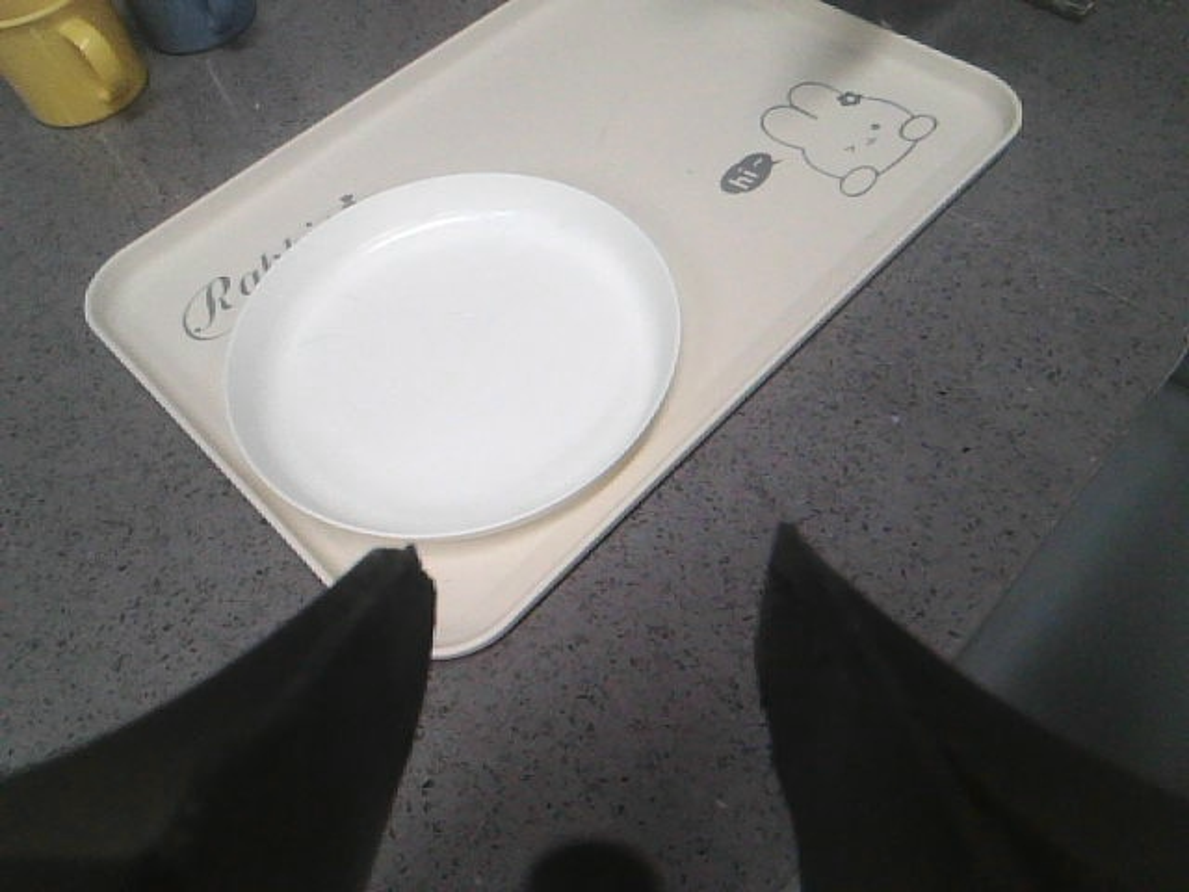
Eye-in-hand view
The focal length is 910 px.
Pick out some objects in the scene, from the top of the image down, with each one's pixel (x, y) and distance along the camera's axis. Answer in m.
yellow mug: [71, 62], 0.468 m
beige tray: [777, 155], 0.435 m
white plate: [457, 355], 0.379 m

